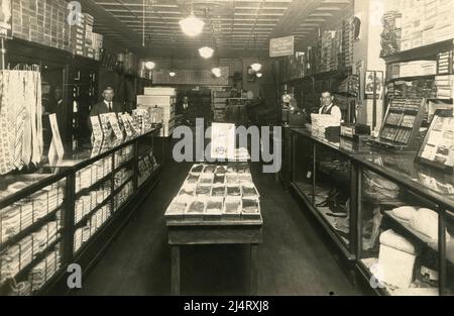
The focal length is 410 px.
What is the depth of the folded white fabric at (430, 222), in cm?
277.0
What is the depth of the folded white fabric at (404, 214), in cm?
302.5
